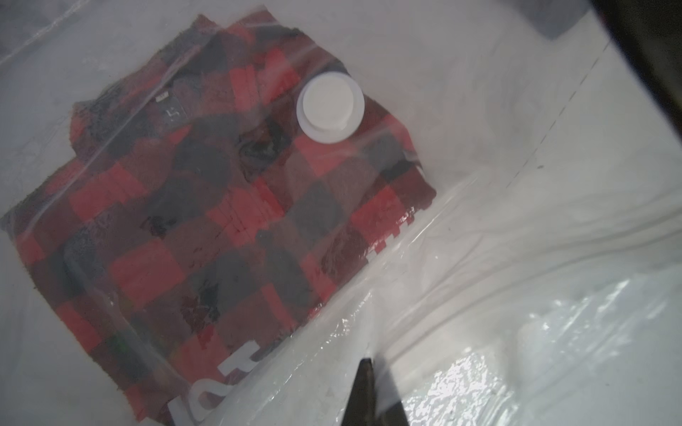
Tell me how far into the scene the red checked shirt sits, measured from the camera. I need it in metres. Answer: 0.175 metres
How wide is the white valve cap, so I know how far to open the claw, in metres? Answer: 0.050 metres
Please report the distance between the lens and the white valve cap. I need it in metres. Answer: 0.164 metres
